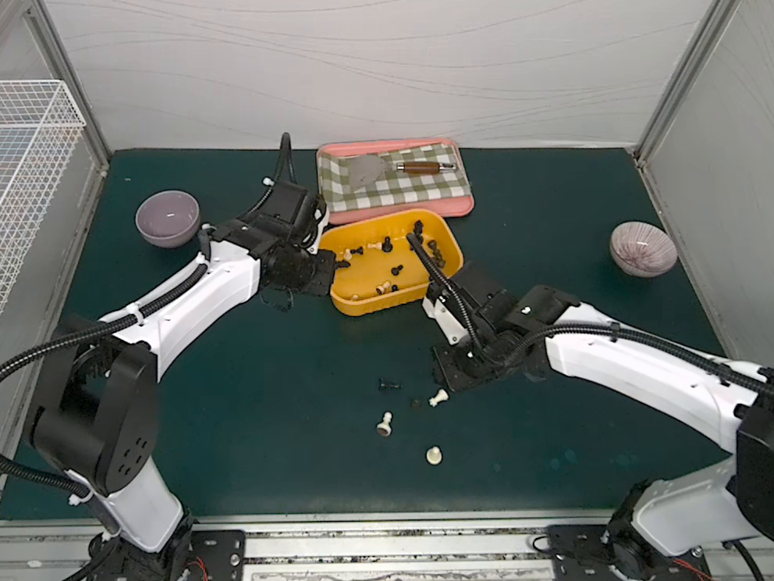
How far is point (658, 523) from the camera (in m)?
0.619
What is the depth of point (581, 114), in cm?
121.7
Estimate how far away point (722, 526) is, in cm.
53.9
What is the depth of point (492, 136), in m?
1.247
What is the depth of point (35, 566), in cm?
76.0
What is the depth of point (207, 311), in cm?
56.2
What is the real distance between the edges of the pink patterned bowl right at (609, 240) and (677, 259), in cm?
11.5
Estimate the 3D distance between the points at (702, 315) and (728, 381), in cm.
61.2
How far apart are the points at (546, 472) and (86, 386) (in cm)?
65.3
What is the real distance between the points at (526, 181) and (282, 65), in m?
0.551
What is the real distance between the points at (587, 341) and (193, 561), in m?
0.581
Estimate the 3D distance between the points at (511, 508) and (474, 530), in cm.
7.1
